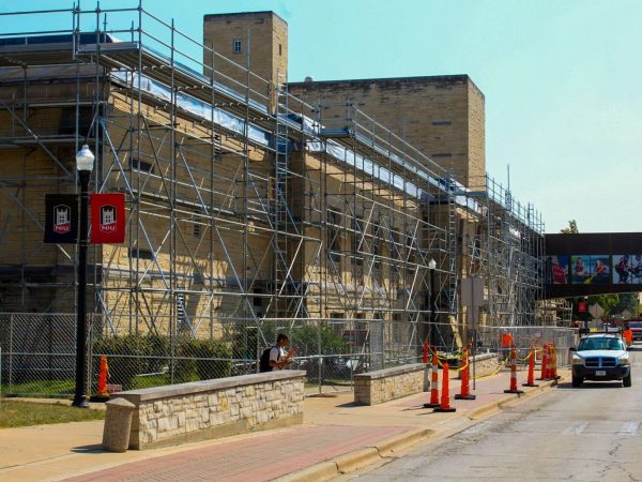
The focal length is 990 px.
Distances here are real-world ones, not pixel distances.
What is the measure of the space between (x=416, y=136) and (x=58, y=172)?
32304 mm

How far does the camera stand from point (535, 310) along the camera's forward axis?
2498 inches

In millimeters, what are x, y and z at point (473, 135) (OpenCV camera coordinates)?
(8368, -5784, 54312)

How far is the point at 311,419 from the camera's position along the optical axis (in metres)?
18.0

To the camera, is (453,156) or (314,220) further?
(453,156)

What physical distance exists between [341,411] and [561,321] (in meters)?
58.5

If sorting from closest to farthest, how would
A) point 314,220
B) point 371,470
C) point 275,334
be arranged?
point 371,470 < point 275,334 < point 314,220

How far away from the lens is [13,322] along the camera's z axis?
21.0 metres

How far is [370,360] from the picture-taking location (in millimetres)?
24734

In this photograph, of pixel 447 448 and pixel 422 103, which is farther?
pixel 422 103

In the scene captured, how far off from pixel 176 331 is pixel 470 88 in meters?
34.0

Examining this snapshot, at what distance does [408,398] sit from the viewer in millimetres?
22828

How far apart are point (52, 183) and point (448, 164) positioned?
3225cm

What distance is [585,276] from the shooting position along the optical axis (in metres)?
63.2

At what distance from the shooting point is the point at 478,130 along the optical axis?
183 feet

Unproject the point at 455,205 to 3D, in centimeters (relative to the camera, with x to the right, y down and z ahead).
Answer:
(608, -162, 4478)

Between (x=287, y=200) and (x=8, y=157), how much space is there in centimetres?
1119

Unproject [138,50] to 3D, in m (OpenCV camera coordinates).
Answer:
(-4.08, -4.25, 22.16)

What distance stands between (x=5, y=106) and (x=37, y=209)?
8.37 ft

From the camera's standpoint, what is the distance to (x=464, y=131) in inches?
2092

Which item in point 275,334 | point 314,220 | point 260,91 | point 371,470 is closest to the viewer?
point 371,470

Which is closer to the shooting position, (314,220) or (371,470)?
(371,470)

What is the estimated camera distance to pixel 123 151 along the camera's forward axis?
2369 centimetres
